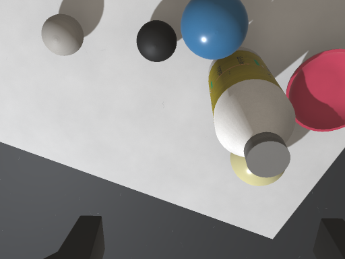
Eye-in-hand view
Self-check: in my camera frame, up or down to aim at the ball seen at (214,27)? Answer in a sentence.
In the gripper's camera frame, the direction toward the ball seen at (214,27) is up.
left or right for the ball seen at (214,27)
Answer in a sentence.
With respect to the fingers, the ball seen at (214,27) is located on the right.
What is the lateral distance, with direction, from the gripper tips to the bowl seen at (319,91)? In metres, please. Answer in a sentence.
The left/right displacement of the bowl seen at (319,91) relative to the tool tip is 0.161 meters right.
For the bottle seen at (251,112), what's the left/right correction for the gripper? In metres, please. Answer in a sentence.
The TCP must translate sideways to align with the bottle seen at (251,112), by 0.050 meters right.
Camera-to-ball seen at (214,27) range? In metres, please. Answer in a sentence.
From where the picture was taken, the ball seen at (214,27) is about 0.301 meters away.
